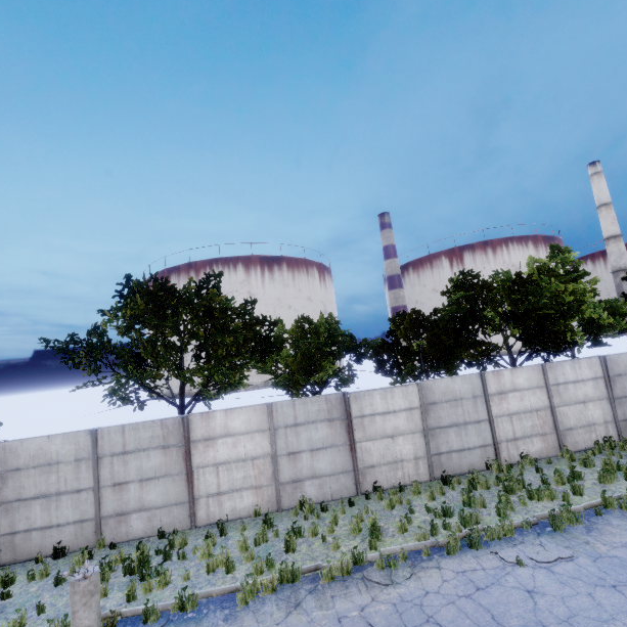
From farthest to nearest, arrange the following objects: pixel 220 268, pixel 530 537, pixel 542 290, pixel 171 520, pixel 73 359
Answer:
pixel 220 268 → pixel 542 290 → pixel 73 359 → pixel 171 520 → pixel 530 537

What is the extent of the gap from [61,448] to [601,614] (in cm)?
1429

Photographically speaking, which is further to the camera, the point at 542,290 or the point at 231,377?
the point at 542,290

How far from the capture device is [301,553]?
8.84 m

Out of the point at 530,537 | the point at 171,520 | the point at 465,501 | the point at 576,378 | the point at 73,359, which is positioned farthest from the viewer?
the point at 576,378

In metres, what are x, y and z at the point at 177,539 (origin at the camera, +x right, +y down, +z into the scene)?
(-4.33, 7.23, 10.46)

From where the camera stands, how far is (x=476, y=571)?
734 cm

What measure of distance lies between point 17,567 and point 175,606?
263 inches

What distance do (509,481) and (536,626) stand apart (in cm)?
610

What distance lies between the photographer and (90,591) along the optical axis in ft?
21.2

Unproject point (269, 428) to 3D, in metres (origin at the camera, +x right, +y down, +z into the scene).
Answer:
(-1.60, 4.19, 11.90)

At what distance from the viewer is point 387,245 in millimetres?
79324

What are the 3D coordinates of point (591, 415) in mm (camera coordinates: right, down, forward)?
(11814, 4383, 13851)

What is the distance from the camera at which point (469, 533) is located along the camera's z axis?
8694mm

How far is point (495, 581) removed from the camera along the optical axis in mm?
6961

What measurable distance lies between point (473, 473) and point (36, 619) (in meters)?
13.6

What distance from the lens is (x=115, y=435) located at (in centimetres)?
1102

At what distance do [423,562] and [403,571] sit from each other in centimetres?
65

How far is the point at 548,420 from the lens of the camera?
13.5 meters

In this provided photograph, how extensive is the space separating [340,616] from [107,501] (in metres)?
8.39

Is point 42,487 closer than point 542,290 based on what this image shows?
Yes

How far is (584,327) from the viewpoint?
2083 centimetres
